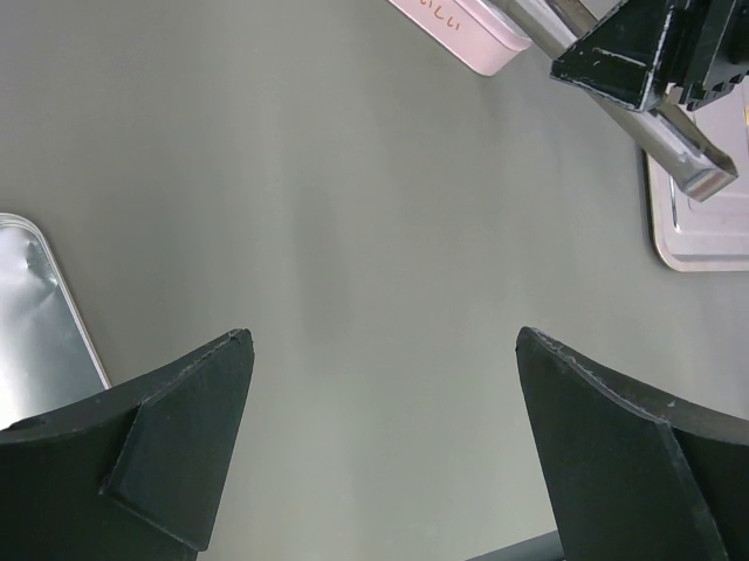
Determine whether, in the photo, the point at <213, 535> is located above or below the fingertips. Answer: below
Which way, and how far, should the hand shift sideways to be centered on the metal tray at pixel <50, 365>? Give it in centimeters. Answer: 20.0 centimeters to the left
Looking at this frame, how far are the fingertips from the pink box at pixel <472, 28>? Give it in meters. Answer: 0.316 meters
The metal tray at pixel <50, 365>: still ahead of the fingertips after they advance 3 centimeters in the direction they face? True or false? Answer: true
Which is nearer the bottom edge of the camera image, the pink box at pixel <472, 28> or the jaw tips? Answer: the jaw tips
